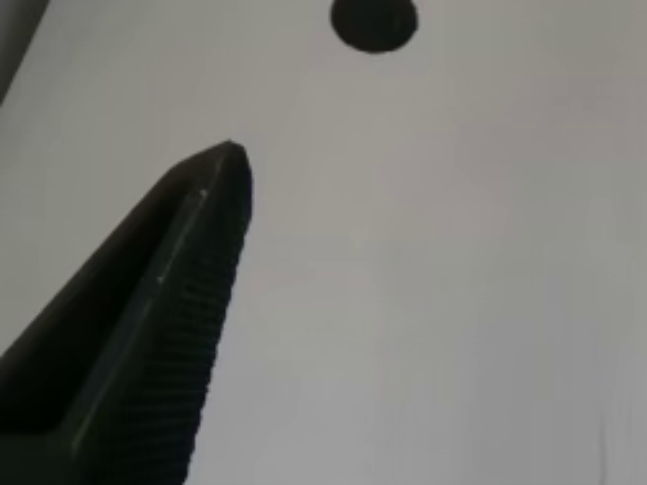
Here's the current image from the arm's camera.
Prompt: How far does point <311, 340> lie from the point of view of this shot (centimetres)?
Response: 48.6 cm

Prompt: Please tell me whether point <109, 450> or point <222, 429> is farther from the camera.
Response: point <222, 429>

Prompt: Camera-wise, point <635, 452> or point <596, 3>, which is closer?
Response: point <635, 452>

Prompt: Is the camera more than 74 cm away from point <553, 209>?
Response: nope

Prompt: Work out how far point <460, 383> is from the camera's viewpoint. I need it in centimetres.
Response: 47.4 cm

